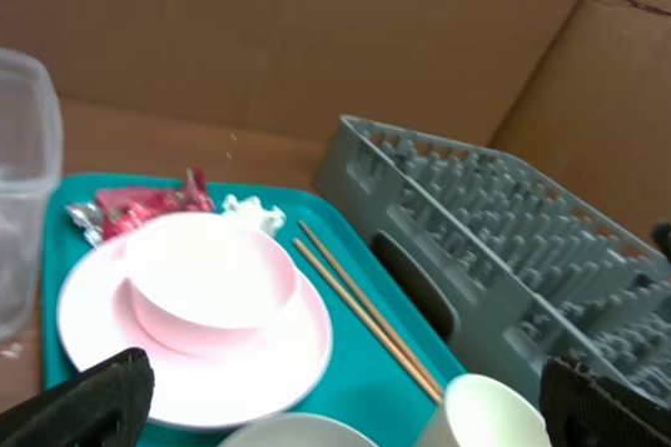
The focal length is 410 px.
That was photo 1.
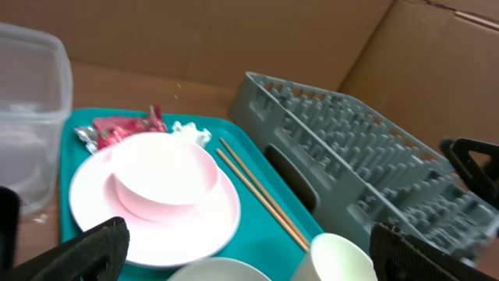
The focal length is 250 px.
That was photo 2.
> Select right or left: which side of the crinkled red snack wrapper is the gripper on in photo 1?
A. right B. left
A.
